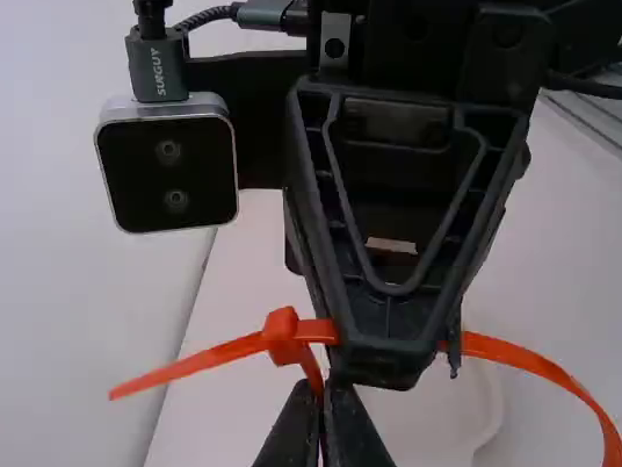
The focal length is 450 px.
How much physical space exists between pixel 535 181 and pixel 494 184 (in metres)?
0.62

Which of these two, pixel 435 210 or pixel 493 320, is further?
pixel 493 320

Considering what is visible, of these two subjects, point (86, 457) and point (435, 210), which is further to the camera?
point (86, 457)

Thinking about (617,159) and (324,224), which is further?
(617,159)

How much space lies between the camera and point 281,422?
0.233 feet

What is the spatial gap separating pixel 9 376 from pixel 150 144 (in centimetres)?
40.1

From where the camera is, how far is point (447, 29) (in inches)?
4.76

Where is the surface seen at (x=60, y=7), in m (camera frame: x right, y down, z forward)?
(-0.384, -0.347, 0.697)

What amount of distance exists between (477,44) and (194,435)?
1.726ft

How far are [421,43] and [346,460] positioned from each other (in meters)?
0.11

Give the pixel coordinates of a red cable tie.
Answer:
(282, 333)

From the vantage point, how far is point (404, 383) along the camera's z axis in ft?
0.28

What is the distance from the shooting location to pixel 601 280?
0.47 m

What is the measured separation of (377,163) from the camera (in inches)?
4.86

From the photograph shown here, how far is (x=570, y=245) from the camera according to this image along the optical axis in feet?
1.72

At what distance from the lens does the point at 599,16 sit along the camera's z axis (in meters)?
0.19

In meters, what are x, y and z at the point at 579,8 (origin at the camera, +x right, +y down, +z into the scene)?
(0.114, -0.095, 0.187)

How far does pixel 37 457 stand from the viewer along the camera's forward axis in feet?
1.39
